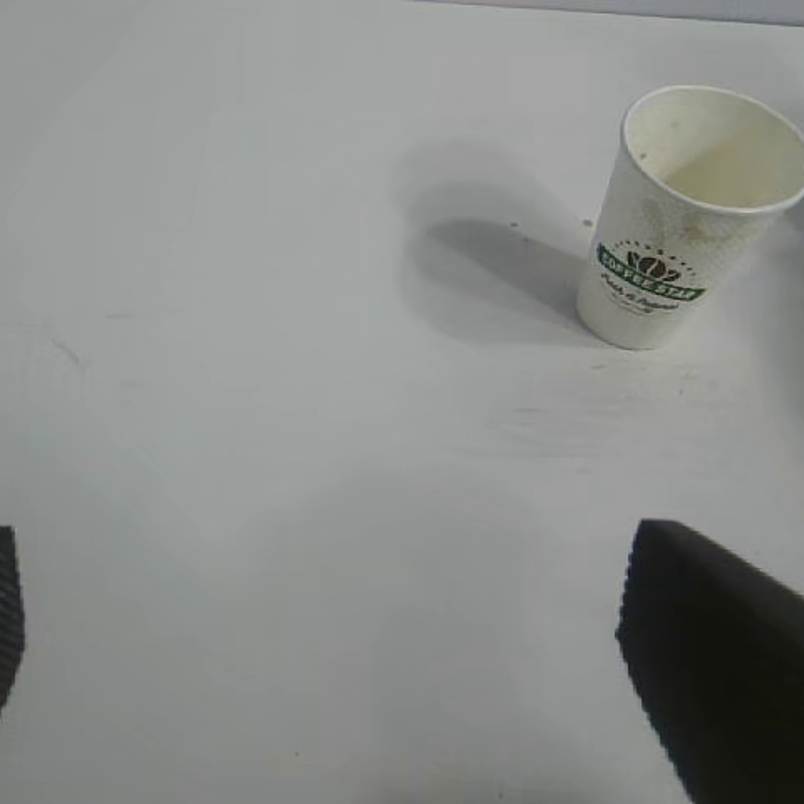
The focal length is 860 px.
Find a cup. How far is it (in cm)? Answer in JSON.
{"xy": [712, 166], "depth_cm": 44.8}
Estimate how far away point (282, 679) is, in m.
0.356
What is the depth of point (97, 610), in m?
0.369
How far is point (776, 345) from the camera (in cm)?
47.7
